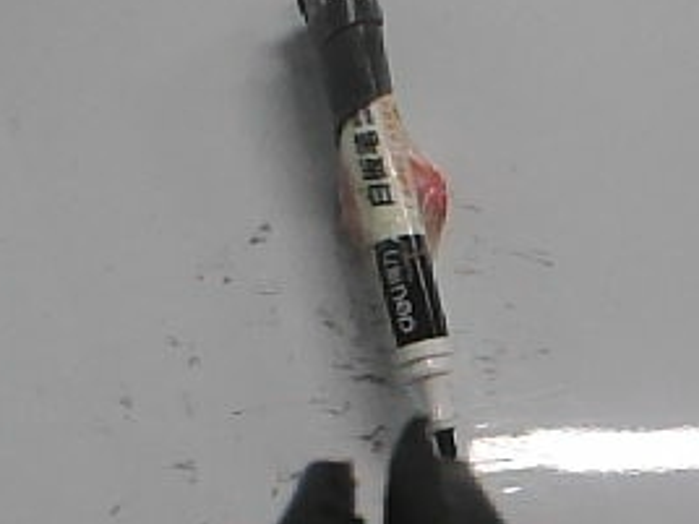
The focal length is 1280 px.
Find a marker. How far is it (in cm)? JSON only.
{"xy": [395, 199], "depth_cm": 33.0}
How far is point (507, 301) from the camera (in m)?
0.352
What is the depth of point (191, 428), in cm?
34.4
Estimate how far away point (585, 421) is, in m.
0.345
